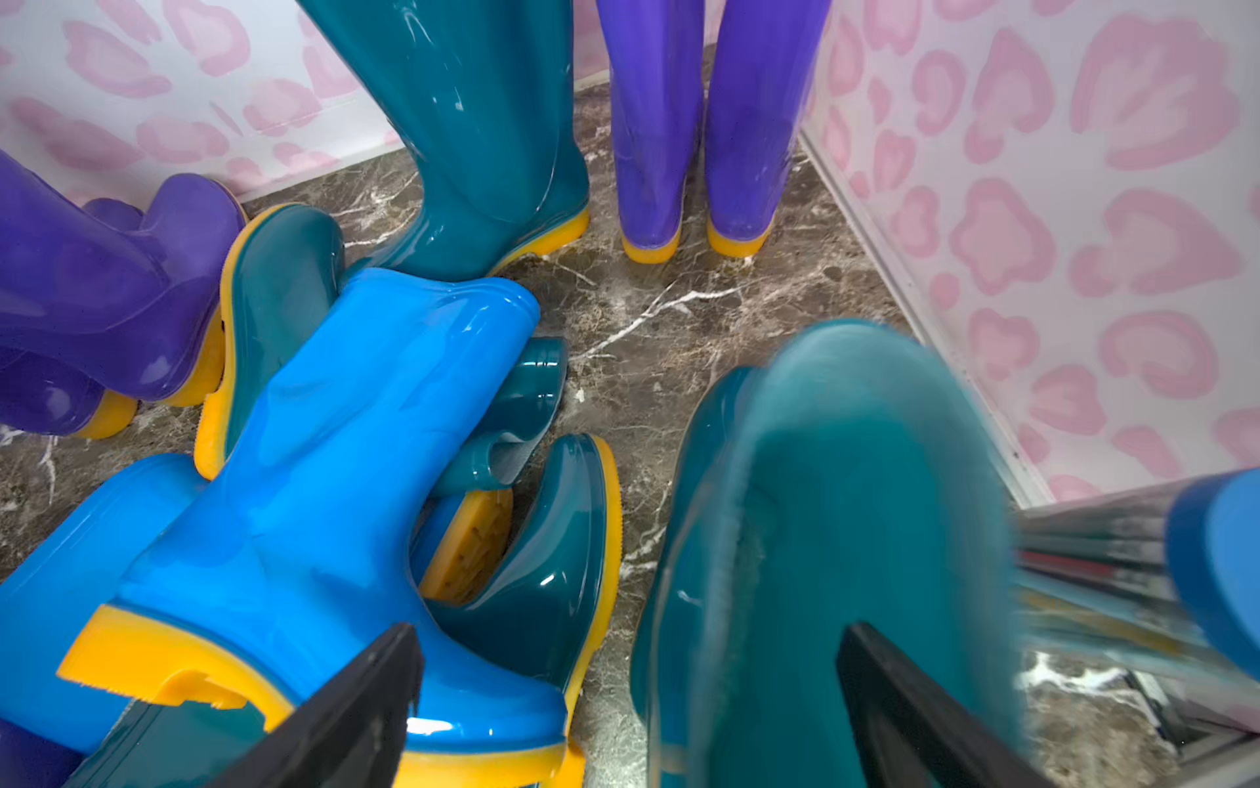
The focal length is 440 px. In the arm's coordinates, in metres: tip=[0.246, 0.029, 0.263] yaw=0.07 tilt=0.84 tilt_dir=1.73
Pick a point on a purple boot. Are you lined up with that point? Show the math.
Purple boot: at (772, 31)
Spot straight below the gripper: (658, 601)
Offset right in the picture ≈ 0.071 m
Offset up in the picture ≈ 0.265 m
Picture right, in the arm's axes = (cos(yaw), sin(yaw)) = (cos(0.07), sin(0.07)) = (0.998, 0.070)
Picture up, in the arm's axes = (-sin(yaw), cos(yaw)) = (-0.070, 0.998)
Move = offset right × picture right + offset up × picture up = 0.071 × (0.998, 0.070) + 0.265 × (-0.070, 0.998) = (0.052, 0.269) m
New position = tip + move = (0.246, 0.029) + (0.052, 0.269) = (0.298, 0.298) m
Distance to move = √(0.052² + 0.269²) = 0.274 m
Lined up (within 0.02 m)? 0.274 ≥ 0.02, so no
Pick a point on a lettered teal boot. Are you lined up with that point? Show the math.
Lettered teal boot: at (466, 69)
Spot straight below the gripper: (658, 601)
Offset right in the picture ≈ -0.102 m
Offset up in the picture ≈ 0.272 m
Picture right, in the arm's axes = (cos(yaw), sin(yaw)) = (cos(0.07), sin(0.07)) = (0.998, 0.070)
Picture up, in the arm's axes = (-sin(yaw), cos(yaw)) = (-0.070, 0.998)
Move = offset right × picture right + offset up × picture up = -0.102 × (0.998, 0.070) + 0.272 × (-0.070, 0.998) = (-0.121, 0.264) m
New position = tip + move = (0.246, 0.029) + (-0.121, 0.264) = (0.125, 0.293) m
Distance to move = √((-0.121)² + 0.264²) = 0.290 m
Lined up (within 0.02 m)? 0.290 ≥ 0.02, so no
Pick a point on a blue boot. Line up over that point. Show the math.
Blue boot: at (269, 584)
Spot straight below the gripper: (658, 601)
Offset right in the picture ≈ -0.174 m
Offset up in the picture ≈ 0.010 m
Picture right, in the arm's axes = (cos(yaw), sin(yaw)) = (cos(0.07), sin(0.07)) = (0.998, 0.070)
Picture up, in the arm's axes = (-sin(yaw), cos(yaw)) = (-0.070, 0.998)
Move = offset right × picture right + offset up × picture up = -0.174 × (0.998, 0.070) + 0.010 × (-0.070, 0.998) = (-0.174, -0.002) m
New position = tip + move = (0.246, 0.029) + (-0.174, -0.002) = (0.072, 0.027) m
Distance to move = √((-0.174)² + (-0.002)²) = 0.174 m
Lined up before the move (within 0.02 m)? 0.174 ≥ 0.02, so no
